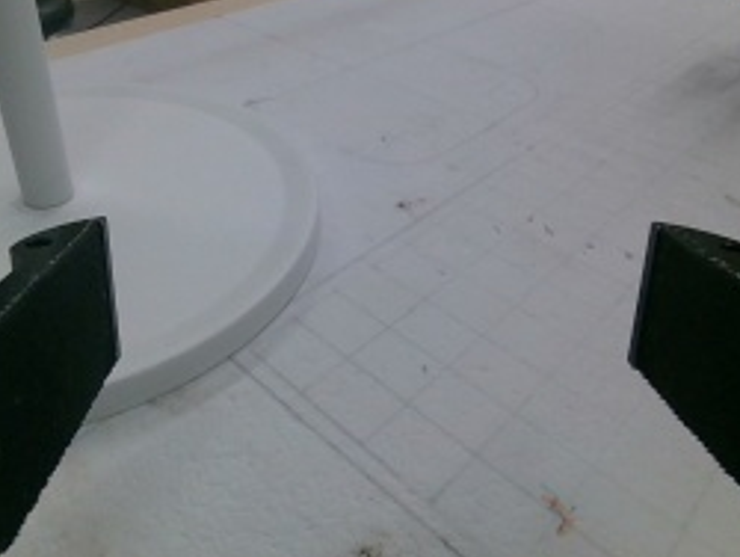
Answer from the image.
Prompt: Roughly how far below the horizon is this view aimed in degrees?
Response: 40

